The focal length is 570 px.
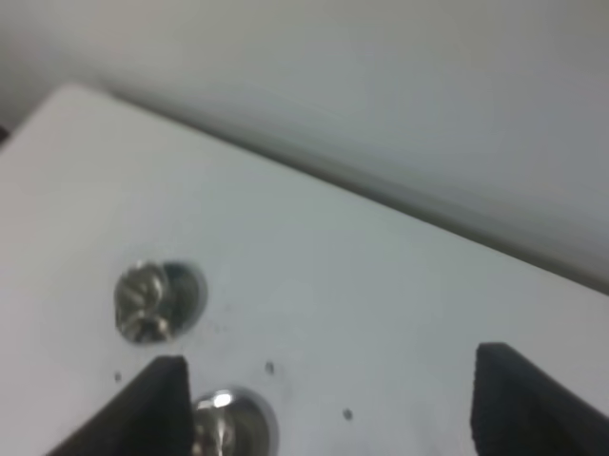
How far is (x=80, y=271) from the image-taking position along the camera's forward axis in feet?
2.156

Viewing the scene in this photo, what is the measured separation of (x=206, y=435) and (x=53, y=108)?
22.01 inches

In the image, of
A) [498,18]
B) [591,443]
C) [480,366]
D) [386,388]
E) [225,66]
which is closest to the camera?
[591,443]

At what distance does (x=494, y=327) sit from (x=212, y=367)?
262 mm

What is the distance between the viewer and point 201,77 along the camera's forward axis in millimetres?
693

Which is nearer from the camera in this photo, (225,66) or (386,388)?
(386,388)

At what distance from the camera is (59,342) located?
0.616 metres

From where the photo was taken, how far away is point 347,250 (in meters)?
0.574

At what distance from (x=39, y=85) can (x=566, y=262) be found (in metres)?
0.967

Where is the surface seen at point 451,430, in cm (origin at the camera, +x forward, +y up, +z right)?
(46.2, -16.0, 11.8)

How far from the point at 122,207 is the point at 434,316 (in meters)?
0.392

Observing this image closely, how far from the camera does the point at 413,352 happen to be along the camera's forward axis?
0.503 meters

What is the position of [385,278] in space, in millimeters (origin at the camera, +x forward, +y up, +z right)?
(547, -45, 79)

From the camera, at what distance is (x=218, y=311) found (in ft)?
1.907

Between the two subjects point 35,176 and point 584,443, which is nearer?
point 584,443

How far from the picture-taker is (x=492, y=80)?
42.9cm

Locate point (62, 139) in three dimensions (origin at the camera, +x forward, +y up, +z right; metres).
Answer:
(0.788, 0.126, -0.328)

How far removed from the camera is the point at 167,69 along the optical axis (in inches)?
28.64

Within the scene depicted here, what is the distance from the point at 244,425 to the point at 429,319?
0.188 m

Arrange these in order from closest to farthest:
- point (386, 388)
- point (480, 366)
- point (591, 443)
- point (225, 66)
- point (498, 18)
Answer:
point (591, 443) < point (480, 366) < point (498, 18) < point (386, 388) < point (225, 66)

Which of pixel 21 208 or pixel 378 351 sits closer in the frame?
pixel 378 351

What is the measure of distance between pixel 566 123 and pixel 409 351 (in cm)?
22.5

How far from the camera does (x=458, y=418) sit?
465mm
